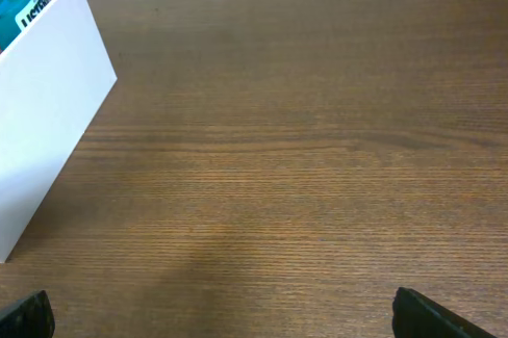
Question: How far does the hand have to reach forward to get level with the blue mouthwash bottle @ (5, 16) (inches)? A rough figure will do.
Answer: 6

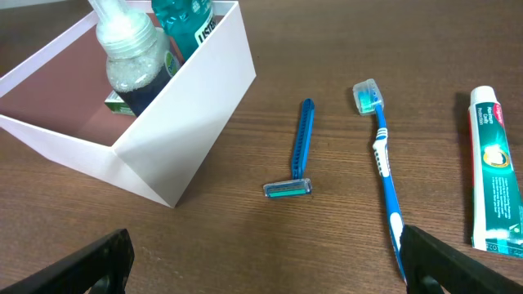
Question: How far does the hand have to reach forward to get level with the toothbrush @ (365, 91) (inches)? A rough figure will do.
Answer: 8

